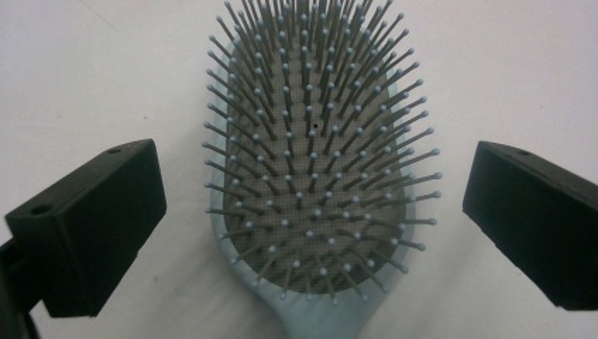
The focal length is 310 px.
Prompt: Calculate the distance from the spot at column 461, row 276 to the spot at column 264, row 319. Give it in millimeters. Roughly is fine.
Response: 76

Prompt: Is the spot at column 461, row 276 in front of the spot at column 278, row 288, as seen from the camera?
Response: No

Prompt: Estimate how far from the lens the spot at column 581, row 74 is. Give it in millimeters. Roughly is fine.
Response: 146

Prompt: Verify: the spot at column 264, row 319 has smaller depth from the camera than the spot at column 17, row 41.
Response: Yes

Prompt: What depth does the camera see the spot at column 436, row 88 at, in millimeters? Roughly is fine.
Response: 140

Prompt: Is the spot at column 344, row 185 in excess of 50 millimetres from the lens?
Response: Yes

